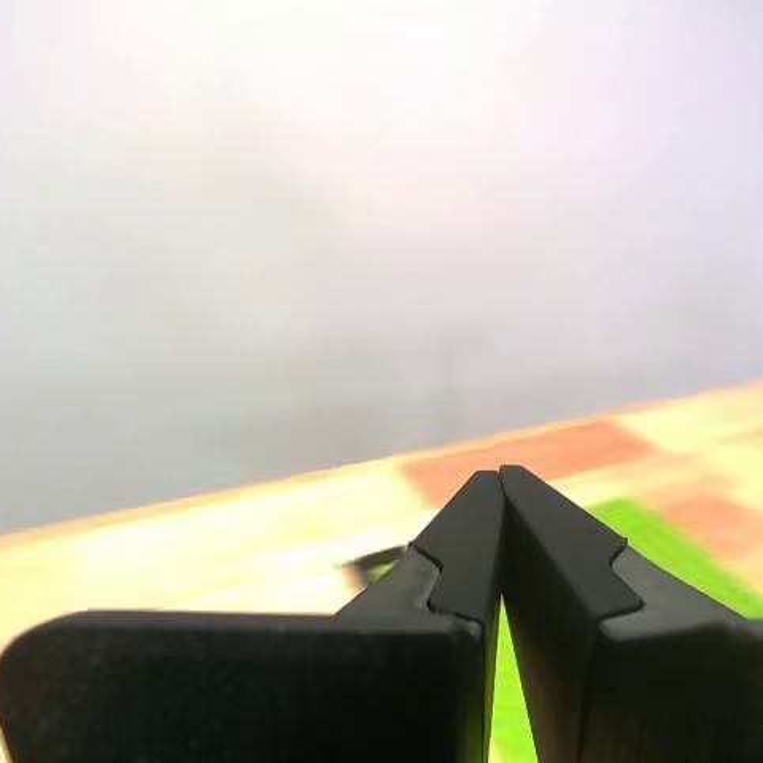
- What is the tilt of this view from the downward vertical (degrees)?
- 67°
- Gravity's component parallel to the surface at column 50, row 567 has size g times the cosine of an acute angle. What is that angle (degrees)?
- 90°
